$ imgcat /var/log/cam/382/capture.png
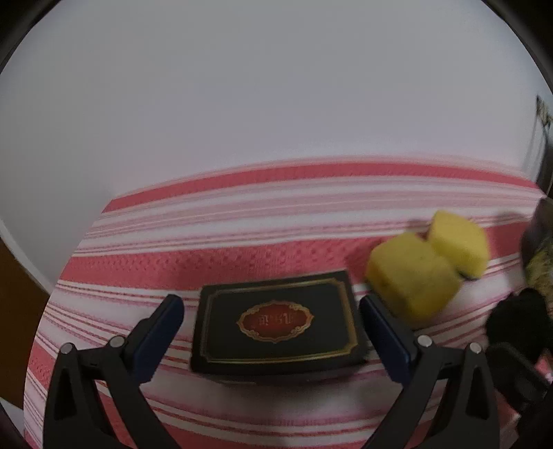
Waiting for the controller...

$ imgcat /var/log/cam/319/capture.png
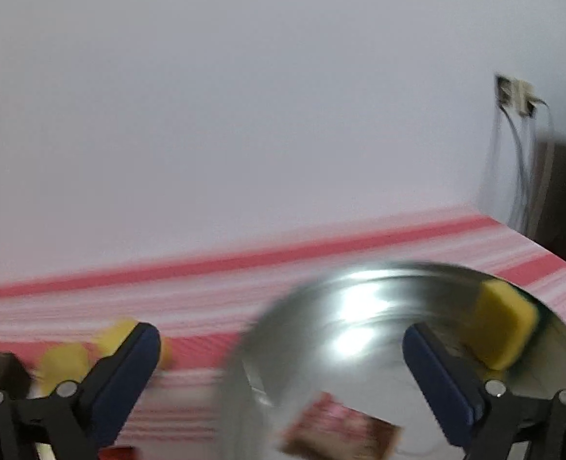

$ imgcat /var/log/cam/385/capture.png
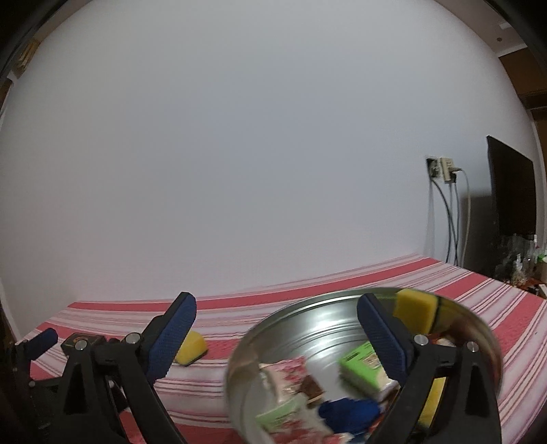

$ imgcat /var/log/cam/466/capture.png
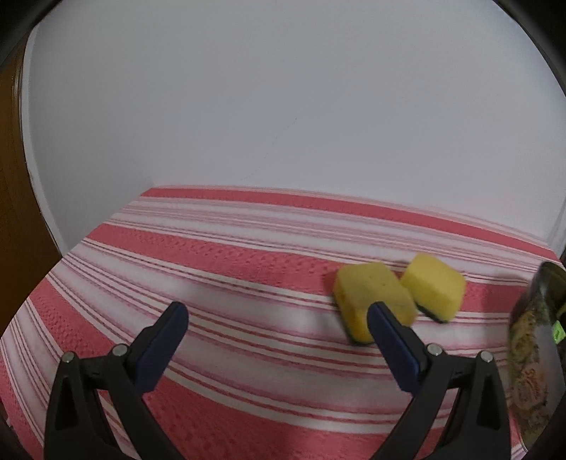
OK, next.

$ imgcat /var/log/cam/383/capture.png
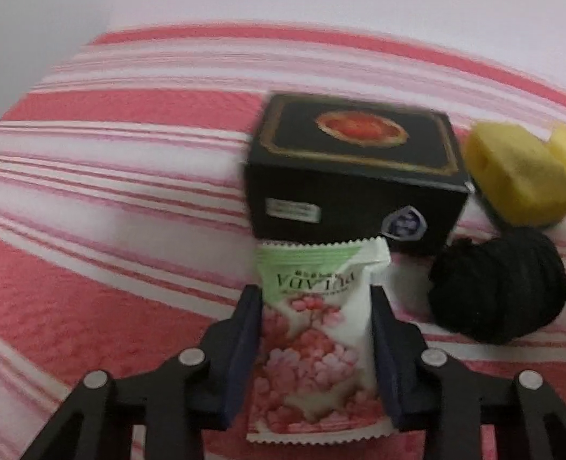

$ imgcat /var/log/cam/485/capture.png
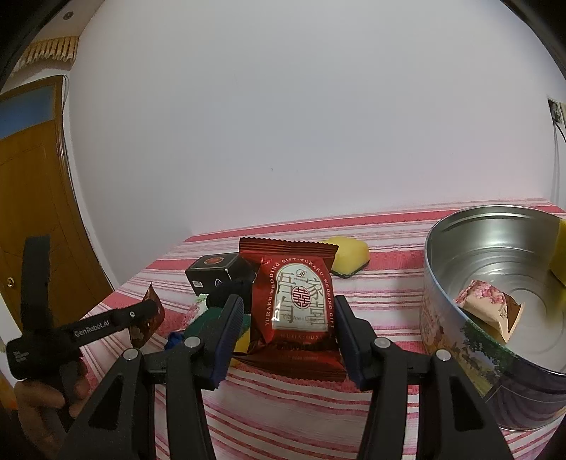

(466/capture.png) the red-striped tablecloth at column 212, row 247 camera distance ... 10.7in
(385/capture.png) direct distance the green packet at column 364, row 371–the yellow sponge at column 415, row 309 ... 3.9in
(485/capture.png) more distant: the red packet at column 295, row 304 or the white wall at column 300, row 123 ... the white wall
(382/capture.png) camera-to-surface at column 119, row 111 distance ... 9.5in
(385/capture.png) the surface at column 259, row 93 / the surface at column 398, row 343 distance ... 22.2in
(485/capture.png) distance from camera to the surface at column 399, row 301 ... 8.2in
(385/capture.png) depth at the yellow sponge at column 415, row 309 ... 8.0in
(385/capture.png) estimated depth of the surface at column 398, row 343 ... 2.6in
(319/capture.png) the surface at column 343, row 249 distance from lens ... 19.1in
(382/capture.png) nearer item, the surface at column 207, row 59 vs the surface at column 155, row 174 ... the surface at column 207, row 59
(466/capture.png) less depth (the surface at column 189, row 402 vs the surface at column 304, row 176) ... the surface at column 189, row 402
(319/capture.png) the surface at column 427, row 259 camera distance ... 17.6in
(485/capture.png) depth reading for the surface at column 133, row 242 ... 33.4in
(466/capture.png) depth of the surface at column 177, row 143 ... 15.2in
